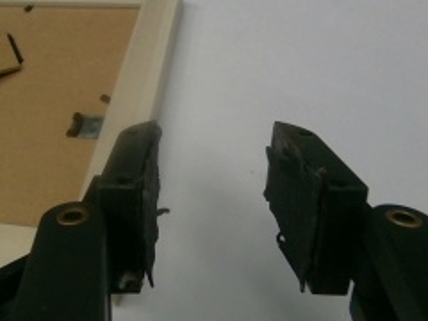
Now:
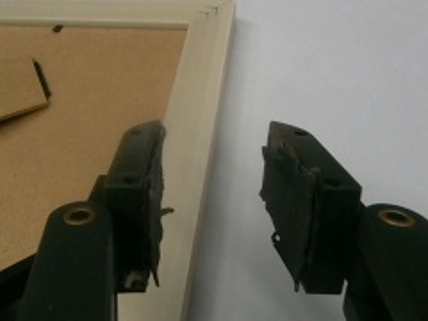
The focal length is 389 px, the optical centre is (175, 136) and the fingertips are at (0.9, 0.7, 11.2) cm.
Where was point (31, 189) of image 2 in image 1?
[5, 134]
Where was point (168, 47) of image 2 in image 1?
[123, 22]
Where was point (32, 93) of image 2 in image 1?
[7, 58]
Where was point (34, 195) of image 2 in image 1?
[8, 138]
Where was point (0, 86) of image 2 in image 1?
out of view
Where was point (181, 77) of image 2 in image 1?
[133, 45]
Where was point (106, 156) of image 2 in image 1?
[70, 106]
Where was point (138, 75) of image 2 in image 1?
[97, 45]
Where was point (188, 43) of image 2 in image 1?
[140, 19]
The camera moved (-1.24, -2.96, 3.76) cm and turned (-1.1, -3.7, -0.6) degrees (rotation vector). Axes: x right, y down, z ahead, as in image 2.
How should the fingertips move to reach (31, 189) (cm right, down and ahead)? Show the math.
Match in image 1: (5, 134)
Lens distortion: small
Without the rotation = (5, 134) rotated by (1.1, 3.7, 0.6) degrees = (34, 125)
Parallax in y = 125 - 189 = -64 px
Pixels from centre = 125 - 136 = -11 px
Depth = (focal length × move down - pixels from centre × move ahead) / parallax = (389 × (-2.96) - (-11) × 3.76) / (-64) = (-1151.44 - (-41.36)) / (-64) = -1110.08 / (-64) = 17.3 cm
Right of the camera = (x - centre x) × depth / focal length = (31 - 175) × 17.3 / 389 = -6.4 cm
Down from the camera = (y - centre y) × depth / focal length = (189 - 136) × 17.3 / 389 = 2.4 cm
From the fingertips = (right, down, depth) - fingertips = (-6.4, 2.4, 17.3) - (0.9, 0.7, 11.2) = (-7.3, 1.7, 6.1) cm
Between the fingers? no
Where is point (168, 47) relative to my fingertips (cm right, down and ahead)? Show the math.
Match in image 1: (123, 22)
Lens distortion: small
Without the rotation = (123, 22) rotated by (1.1, 3.7, 0.6) degrees = (149, 14)
Parallax in y = 14 - 47 = -33 px
Pixels from centre = 14 - 136 = -122 px
Depth = (focal length × move down - pixels from centre × move ahead) / parallax = (389 × (-2.96) - (-122) × 3.76) / (-33) = (-1151.44 - (-458.72)) / (-33) = -692.72 / (-33) = 21.0 cm
Right of the camera = (x - centre x) × depth / focal length = (168 - 175) × 21.0 / 389 = -0.4 cm
Down from the camera = (y - centre y) × depth / focal length = (47 - 136) × 21.0 / 389 = -4.8 cm
From the fingertips = (right, down, depth) - fingertips = (-0.4, -4.8, 21.0) - (0.9, 0.7, 11.2) = (-1.3, -5.5, 9.8) cm
Between the fingers? no
